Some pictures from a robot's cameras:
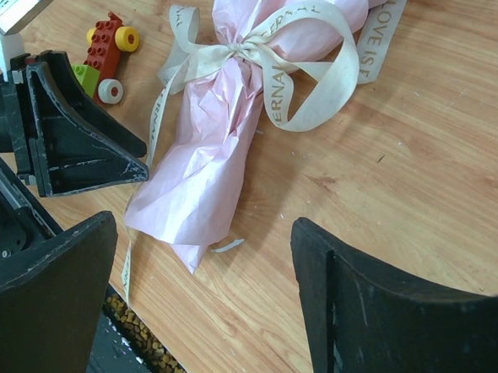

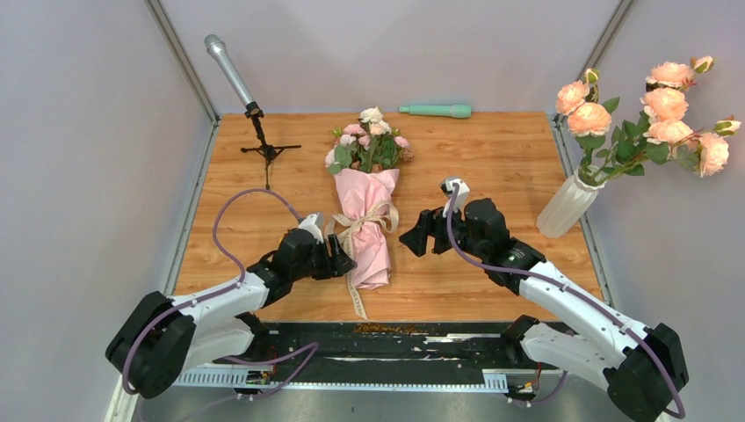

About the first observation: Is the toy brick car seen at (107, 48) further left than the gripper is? Yep
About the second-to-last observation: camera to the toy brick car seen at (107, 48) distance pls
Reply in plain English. It's roughly 0.406 m from the lens.
